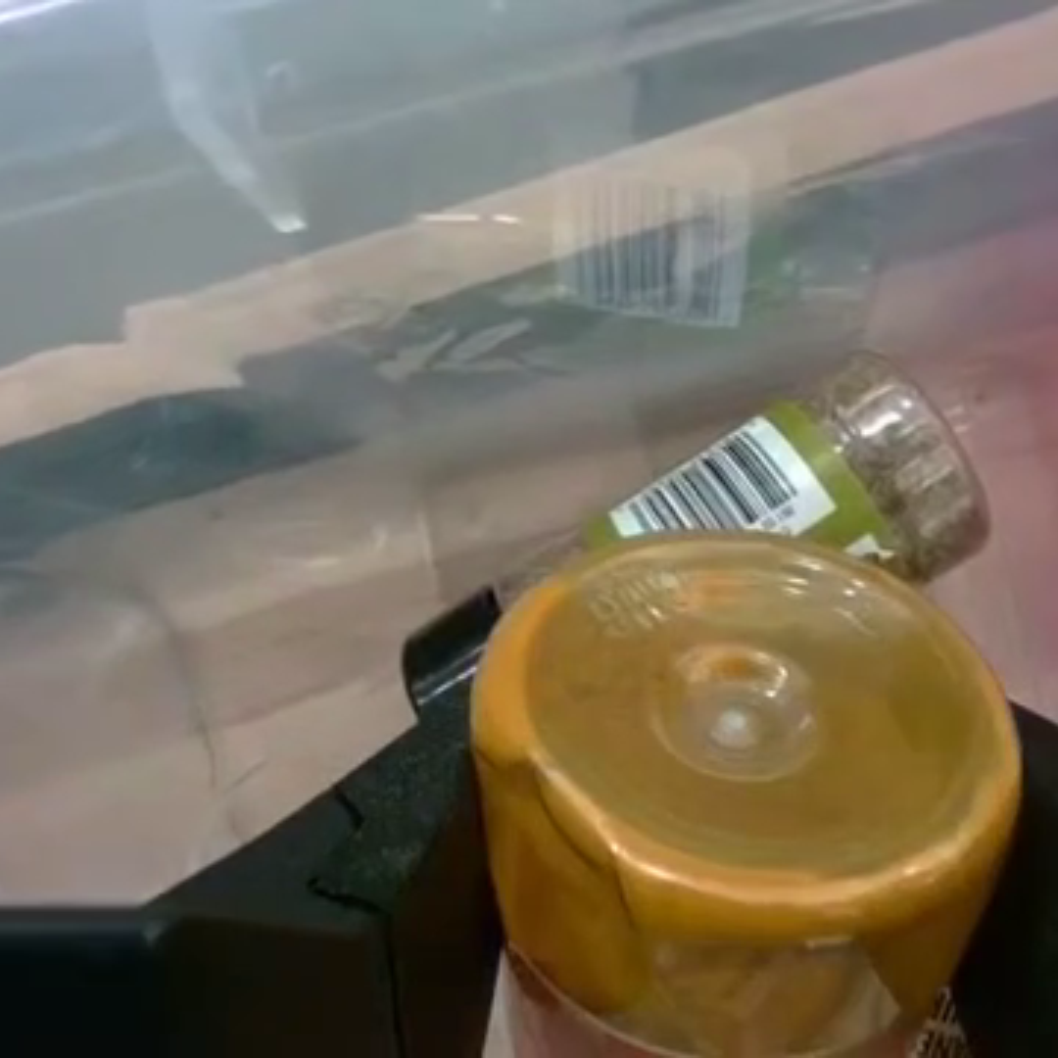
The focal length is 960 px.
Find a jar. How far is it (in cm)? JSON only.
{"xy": [727, 794], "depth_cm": 7.3}
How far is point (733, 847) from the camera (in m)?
0.068
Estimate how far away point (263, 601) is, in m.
0.210
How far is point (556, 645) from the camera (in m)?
0.083
